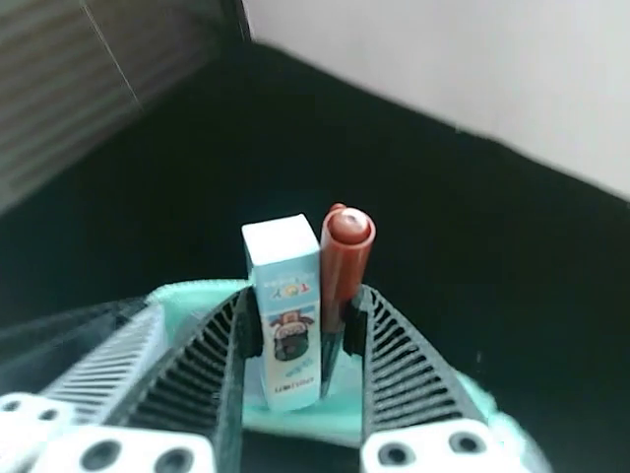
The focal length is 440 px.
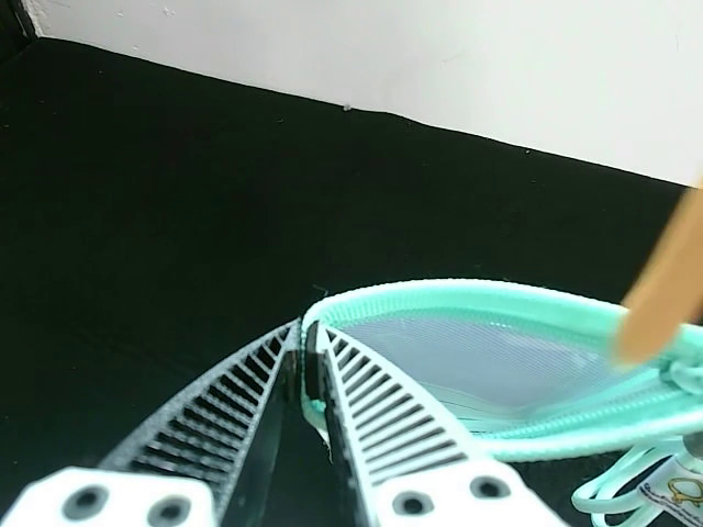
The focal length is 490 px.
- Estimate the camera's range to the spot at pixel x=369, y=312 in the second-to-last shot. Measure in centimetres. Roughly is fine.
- 12 cm
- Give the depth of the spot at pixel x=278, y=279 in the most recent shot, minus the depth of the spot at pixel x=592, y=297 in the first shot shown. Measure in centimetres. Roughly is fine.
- 7 cm
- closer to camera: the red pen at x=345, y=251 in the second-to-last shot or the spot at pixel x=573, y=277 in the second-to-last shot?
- the red pen at x=345, y=251 in the second-to-last shot
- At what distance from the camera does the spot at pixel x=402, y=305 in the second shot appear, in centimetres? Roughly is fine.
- 16 cm
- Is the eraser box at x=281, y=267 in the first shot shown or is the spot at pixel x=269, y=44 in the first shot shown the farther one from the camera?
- the spot at pixel x=269, y=44 in the first shot shown
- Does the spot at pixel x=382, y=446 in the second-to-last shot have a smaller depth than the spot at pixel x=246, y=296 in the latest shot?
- yes
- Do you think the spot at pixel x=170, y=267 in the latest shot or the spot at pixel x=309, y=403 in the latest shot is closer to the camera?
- the spot at pixel x=309, y=403 in the latest shot
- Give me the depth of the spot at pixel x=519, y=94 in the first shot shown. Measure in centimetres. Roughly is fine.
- 43 cm
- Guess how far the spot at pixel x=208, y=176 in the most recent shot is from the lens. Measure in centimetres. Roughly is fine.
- 49 cm
